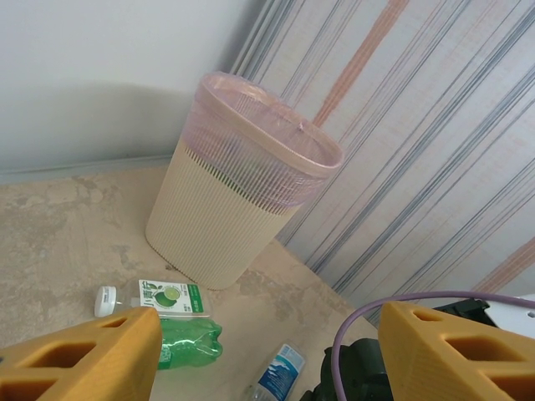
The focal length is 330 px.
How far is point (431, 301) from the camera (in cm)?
75.9
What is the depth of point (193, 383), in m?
0.43
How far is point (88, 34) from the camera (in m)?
0.57
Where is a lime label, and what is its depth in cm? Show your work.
Position in the image: (171, 296)
Edge pixels: (140, 294), (201, 299)
Size in the image = √((201 - 140)² + (299 - 294)²) = 61 px
Actual size ≈ 9.0 cm
Depth = focal length × actual size / size in the image = 330 × 9.0 / 61 = 48.7 cm
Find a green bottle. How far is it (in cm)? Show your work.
Position in the image: (190, 344)
Edge pixels: (189, 320), (190, 365)
Size in the image = √((190 - 189)² + (365 - 320)²) = 45 px
Actual size ≈ 5.6 cm
Depth = focal length × actual size / size in the image = 330 × 5.6 / 45 = 41.1 cm
